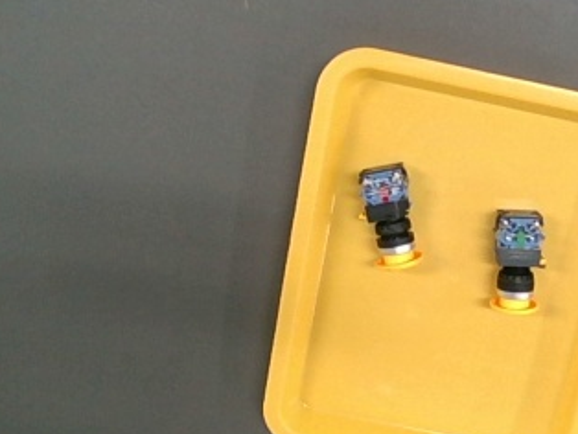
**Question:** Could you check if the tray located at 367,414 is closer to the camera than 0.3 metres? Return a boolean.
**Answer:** False

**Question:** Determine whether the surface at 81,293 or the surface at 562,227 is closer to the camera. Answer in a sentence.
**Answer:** The surface at 562,227 is closer to the camera.

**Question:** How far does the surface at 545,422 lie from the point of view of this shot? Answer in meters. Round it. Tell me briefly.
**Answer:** Approximately 0.58 metres.

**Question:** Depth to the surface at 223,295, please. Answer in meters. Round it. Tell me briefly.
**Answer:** 0.61 metres.

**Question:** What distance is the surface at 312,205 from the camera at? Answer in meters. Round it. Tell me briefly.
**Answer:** Around 0.55 metres.

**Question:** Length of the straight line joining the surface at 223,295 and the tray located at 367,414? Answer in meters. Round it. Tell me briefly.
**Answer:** Close to 0.16 metres.

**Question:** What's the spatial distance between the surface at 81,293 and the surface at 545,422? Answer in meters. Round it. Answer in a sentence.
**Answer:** I get 0.41 metres.

